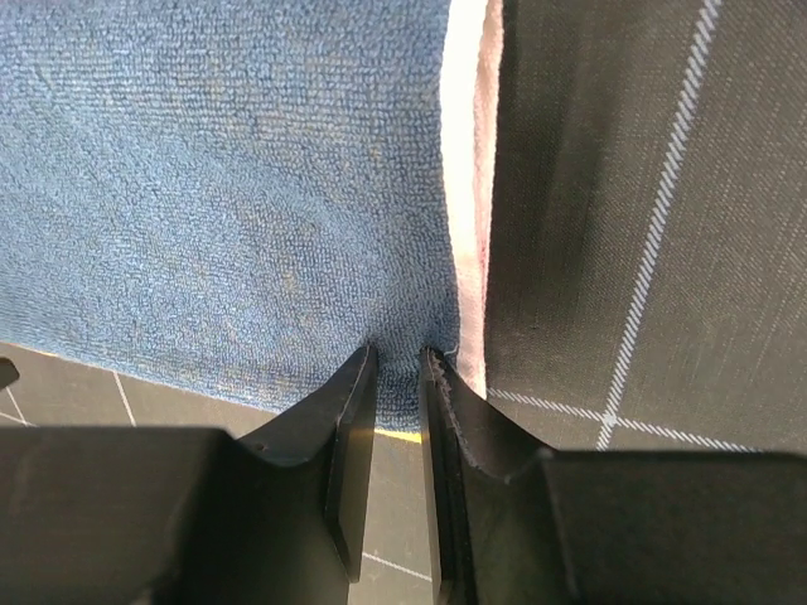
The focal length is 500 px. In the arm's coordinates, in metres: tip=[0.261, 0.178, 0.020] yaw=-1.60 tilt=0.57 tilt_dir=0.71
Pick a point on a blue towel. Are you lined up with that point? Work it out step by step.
Blue towel: at (222, 204)
Where the gripper would land: (396, 361)
Error right in the picture ≈ -0.045 m
Error up in the picture ≈ 0.047 m
Picture right, in the arm's axes = (cos(yaw), sin(yaw)) = (cos(-1.60), sin(-1.60)) = (-0.029, -1.000)
Picture up, in the arm's axes = (-sin(yaw), cos(yaw)) = (1.000, -0.029)
Move = error right × picture right + error up × picture up = -0.045 × (-0.029, -1.000) + 0.047 × (1.000, -0.029) = (0.048, 0.044) m
Target = tip + move = (0.261, 0.178) + (0.048, 0.044) = (0.309, 0.222) m
Length of the move = √(0.048² + 0.044²) = 0.065 m
Lined up (within 0.02 m)? 0.065 ≥ 0.02, so no
